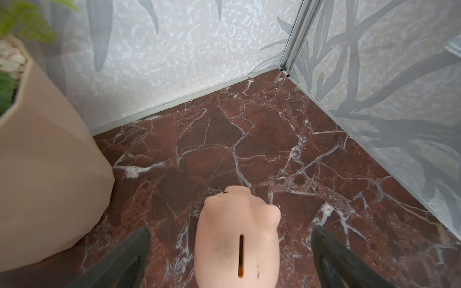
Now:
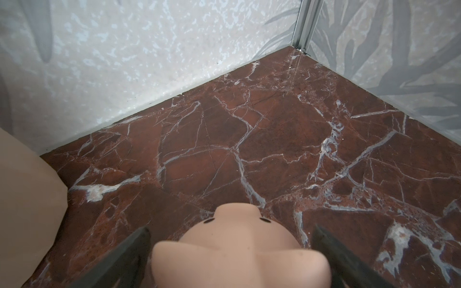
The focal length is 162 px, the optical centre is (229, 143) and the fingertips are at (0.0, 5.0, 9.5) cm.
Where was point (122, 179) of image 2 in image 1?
[151, 163]
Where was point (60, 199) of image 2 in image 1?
[111, 174]
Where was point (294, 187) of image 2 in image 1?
[270, 177]
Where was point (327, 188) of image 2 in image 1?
[290, 179]
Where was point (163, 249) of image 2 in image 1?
[209, 199]
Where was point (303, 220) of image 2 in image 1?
[273, 198]
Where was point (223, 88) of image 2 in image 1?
[225, 99]
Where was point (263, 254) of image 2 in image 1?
[254, 206]
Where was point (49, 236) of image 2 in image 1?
[108, 198]
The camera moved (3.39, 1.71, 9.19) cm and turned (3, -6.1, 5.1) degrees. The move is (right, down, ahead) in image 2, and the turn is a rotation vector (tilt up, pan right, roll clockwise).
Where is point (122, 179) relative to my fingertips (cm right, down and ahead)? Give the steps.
Same point in image 1: (151, 163)
Lens distortion: small
With the camera's turn undone = (151, 163) rotated by (-3, 6.1, -5.1) degrees = (173, 177)
Disparity in x = 173 - 122 = 51 px
Pixels from centre = 173 - 229 = -56 px
Depth = (focal length · move right - pixels from centre · move ahead) / disparity = (162 · 3.39 - (-56) · 9.19) / 51 = (549.18 - (-514.64)) / 51 = 1063.82 / 51 = 20.9 cm
Right of the camera ≈ -13.9 cm
Down from the camera ≈ 4.3 cm
Offset = (right, down, depth) - fingertips = (-13.9, 4.3, 20.9) - (0.0, 5.0, 9.5) = (-13.9, -0.7, 11.4) cm
Between the fingers? no
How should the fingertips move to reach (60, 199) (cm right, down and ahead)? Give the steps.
Same point in image 1: (111, 174)
Lens distortion: small
With the camera's turn undone = (111, 174) rotated by (-3, 6.1, -5.1) degrees = (138, 190)
Disparity in x = 138 - 60 = 78 px
Pixels from centre = 138 - 229 = -91 px
Depth = (focal length · move right - pixels from centre · move ahead) / disparity = (162 · 3.39 - (-91) · 9.19) / 78 = (549.18 - (-836.29)) / 78 = 1385.47 / 78 = 17.8 cm
Right of the camera ≈ -18.7 cm
Down from the camera ≈ 5.8 cm
Offset = (right, down, depth) - fingertips = (-18.7, 5.8, 17.8) - (0.0, 5.0, 9.5) = (-18.7, 0.8, 8.3) cm
Between the fingers? no
